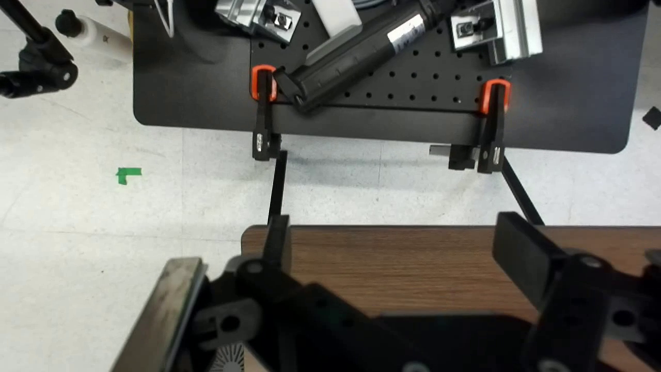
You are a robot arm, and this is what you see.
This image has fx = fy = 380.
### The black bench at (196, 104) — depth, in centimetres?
47.5 centimetres

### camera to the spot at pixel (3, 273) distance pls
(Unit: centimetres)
123.1 centimetres

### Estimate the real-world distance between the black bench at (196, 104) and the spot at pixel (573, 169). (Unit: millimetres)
1178 millimetres

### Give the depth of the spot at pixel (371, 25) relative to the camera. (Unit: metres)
0.420 metres

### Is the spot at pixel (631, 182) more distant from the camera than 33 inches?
yes

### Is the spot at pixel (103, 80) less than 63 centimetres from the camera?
no

